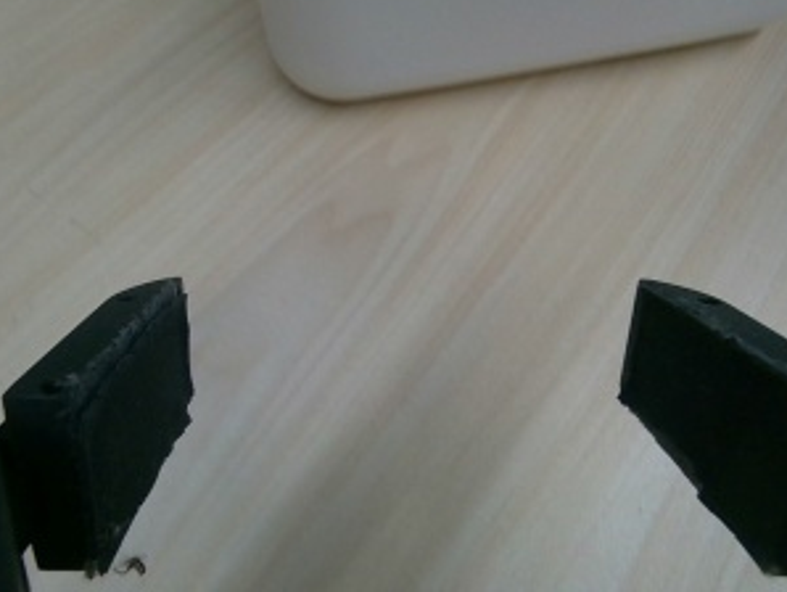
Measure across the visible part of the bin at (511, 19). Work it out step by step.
Real size ~ 21.9 cm
Edge pixels: (265, 29), (759, 29)
Size in the image = 759 - 265 = 494 px
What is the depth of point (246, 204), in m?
0.232
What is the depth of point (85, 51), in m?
0.274
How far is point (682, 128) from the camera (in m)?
0.244
